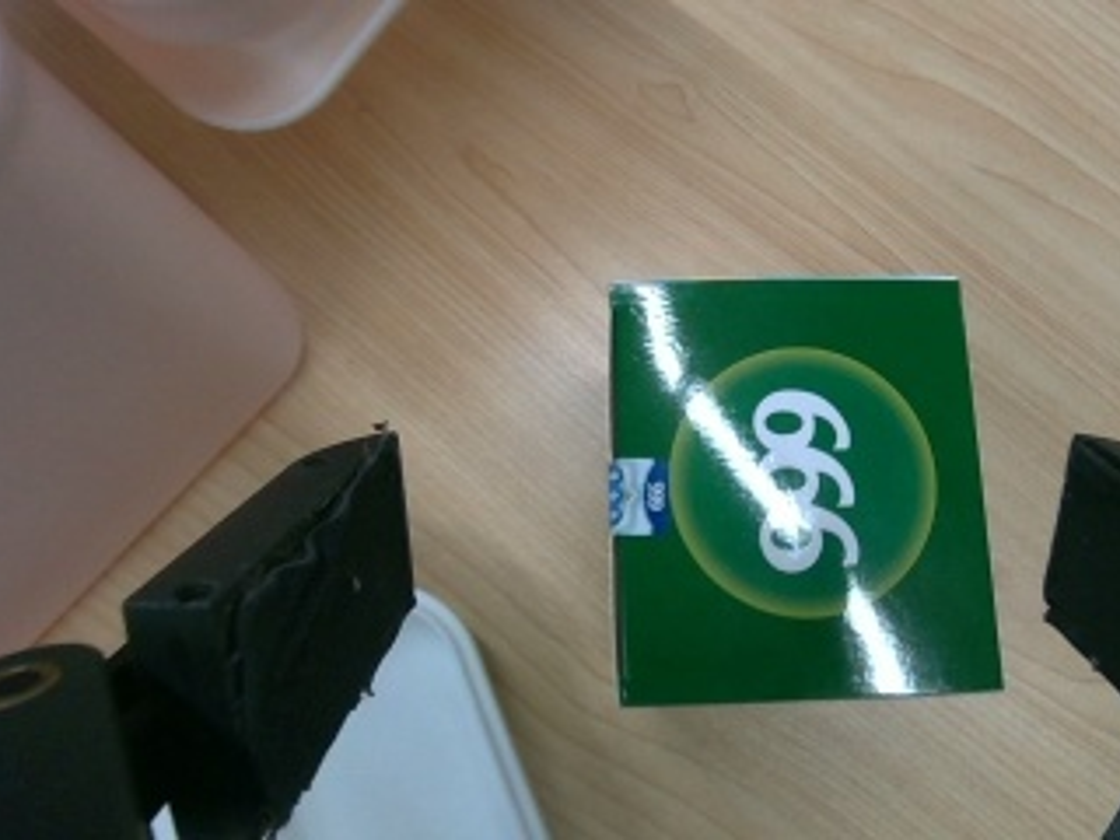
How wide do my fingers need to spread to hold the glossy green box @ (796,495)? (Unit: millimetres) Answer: About 75 millimeters, judging by the image.
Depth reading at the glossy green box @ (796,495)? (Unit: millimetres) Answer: Estimated at 153 millimeters.
